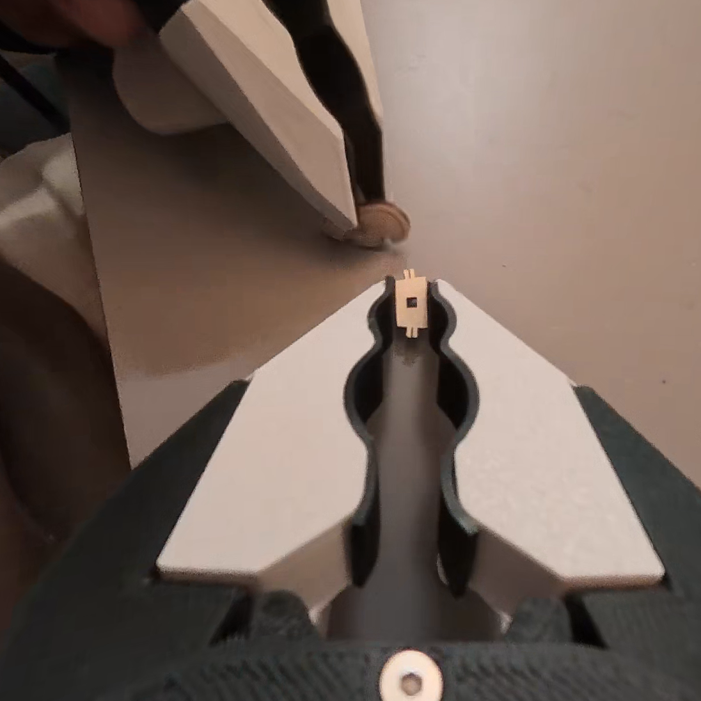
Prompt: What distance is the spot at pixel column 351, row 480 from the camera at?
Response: approximately 7.7 cm

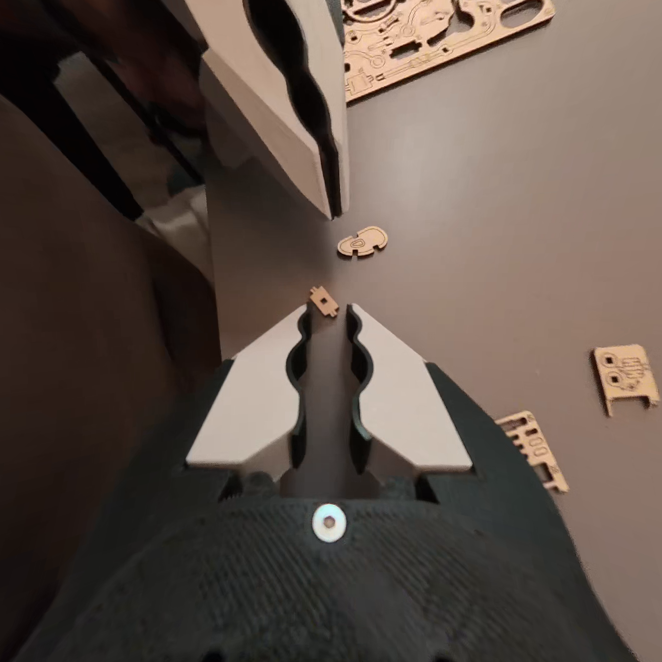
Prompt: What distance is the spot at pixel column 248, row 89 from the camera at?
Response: approximately 9.1 cm

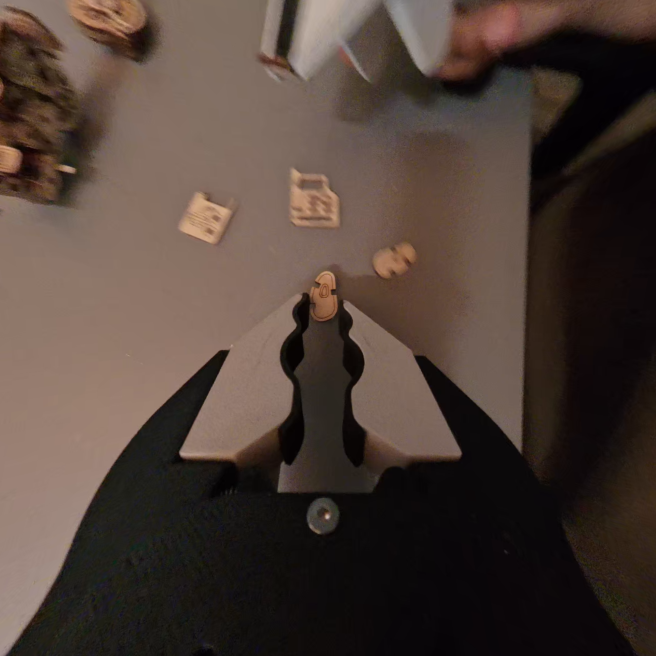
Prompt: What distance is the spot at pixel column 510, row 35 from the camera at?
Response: approximately 12.7 cm

